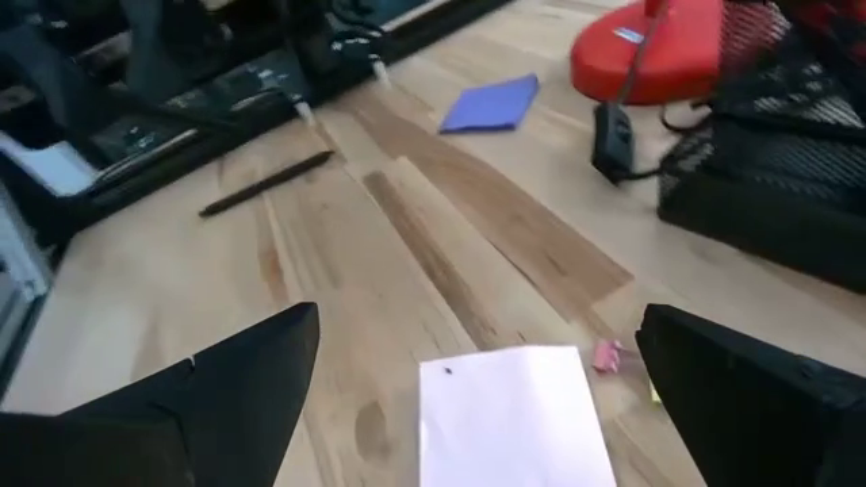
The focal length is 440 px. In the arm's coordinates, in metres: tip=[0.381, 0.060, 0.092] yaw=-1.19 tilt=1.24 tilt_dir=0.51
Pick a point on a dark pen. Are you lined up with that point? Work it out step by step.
Dark pen: at (292, 171)
Where the gripper would land if it went straight down: (558, 474)
Gap right in the picture ≈ -0.197 m
Gap up in the picture ≈ 0.300 m
Picture right, in the arm's axes = (cos(yaw), sin(yaw)) = (cos(-1.19), sin(-1.19)) = (0.372, -0.928)
Picture up, in the arm's axes = (-sin(yaw), cos(yaw)) = (0.928, 0.372)
Move = gap right × picture right + gap up × picture up = -0.197 × (0.372, -0.928) + 0.300 × (0.928, 0.372) = (0.205, 0.294) m
Target = tip + move = (0.381, 0.060) + (0.205, 0.294) = (0.586, 0.354) m
Length of the move = √(0.205² + 0.294²) = 0.358 m
Lined up (within 0.02 m)? 0.358 ≥ 0.02, so no
